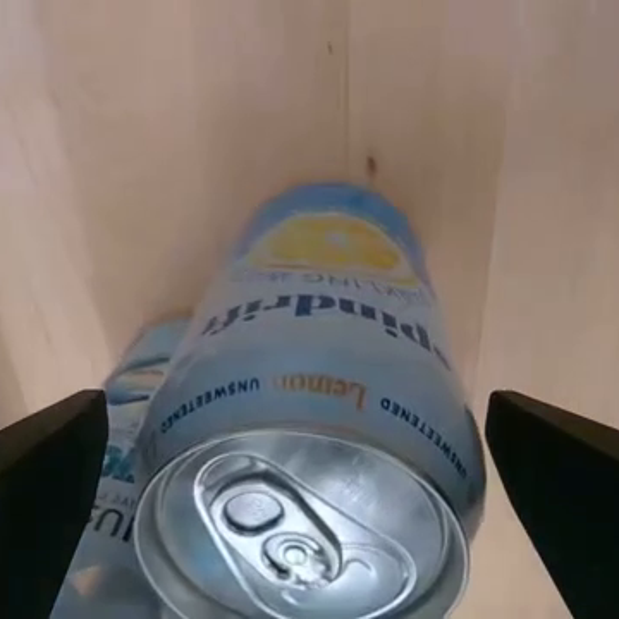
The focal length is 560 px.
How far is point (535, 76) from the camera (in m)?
0.16
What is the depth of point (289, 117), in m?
0.17
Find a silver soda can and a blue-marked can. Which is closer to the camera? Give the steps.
Silver soda can: pixel (105, 592), depth ≈ 10.9 cm
Blue-marked can: pixel (312, 471), depth ≈ 8.1 cm
Depths: 8.1 < 10.9
Answer: blue-marked can
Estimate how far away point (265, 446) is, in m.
0.08
